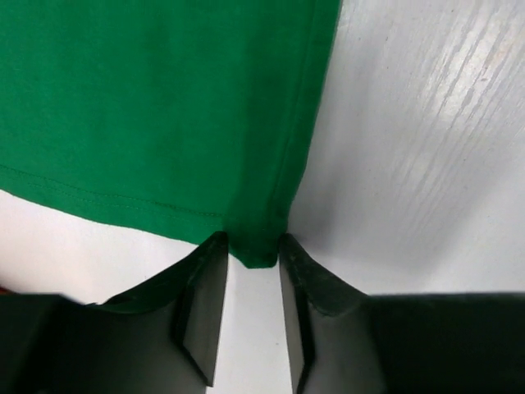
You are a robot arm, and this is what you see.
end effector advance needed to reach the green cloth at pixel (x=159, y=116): 0.03 m.
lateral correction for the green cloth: Left.
